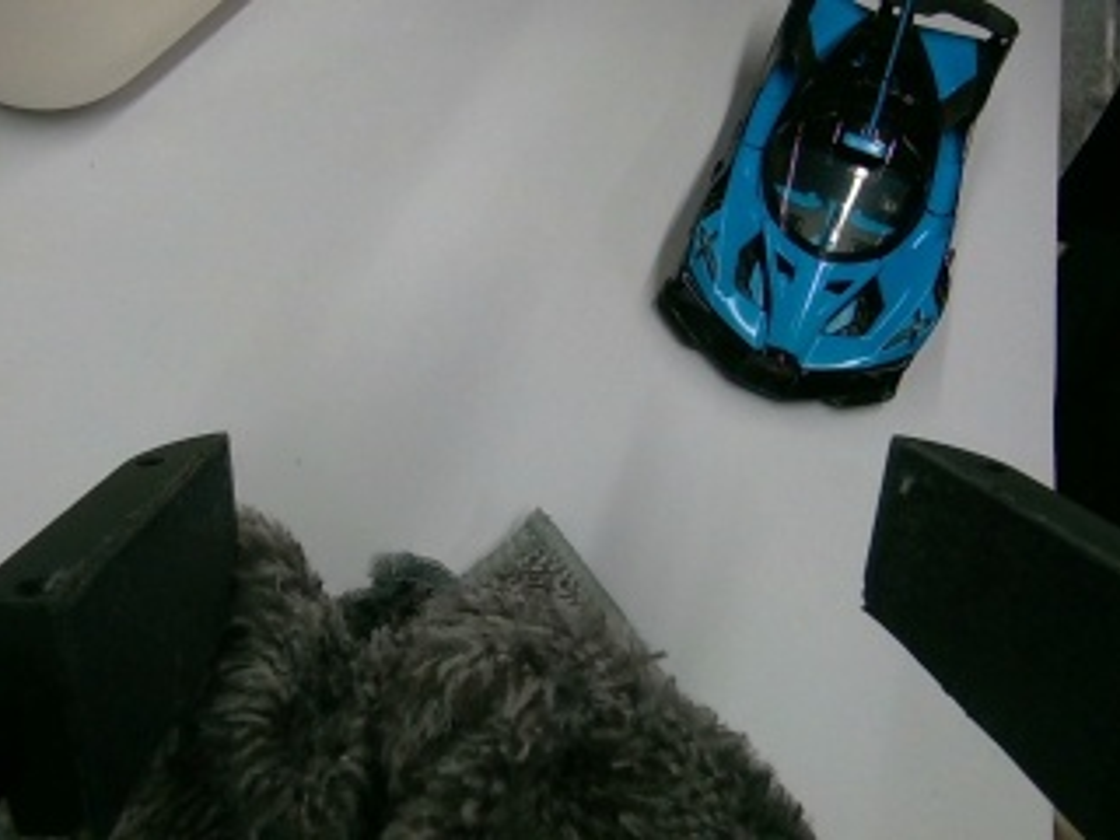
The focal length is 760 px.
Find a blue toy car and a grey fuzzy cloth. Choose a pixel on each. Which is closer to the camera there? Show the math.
Blue toy car: at (803, 295), depth: about 19.4 cm
Grey fuzzy cloth: at (442, 705), depth: about 7.8 cm
Compare the depths: 7.8 < 19.4
Closer: grey fuzzy cloth
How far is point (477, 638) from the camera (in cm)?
8.1
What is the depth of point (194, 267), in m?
0.21
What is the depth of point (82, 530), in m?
0.07
